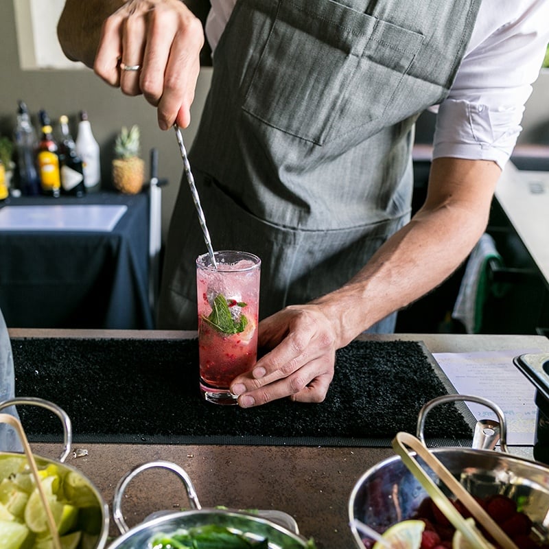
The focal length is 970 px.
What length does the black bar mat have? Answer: 0.5 meters
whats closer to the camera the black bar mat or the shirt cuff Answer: the black bar mat
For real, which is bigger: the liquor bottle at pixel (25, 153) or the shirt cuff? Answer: the liquor bottle
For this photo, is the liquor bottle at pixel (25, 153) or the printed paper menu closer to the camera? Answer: the printed paper menu
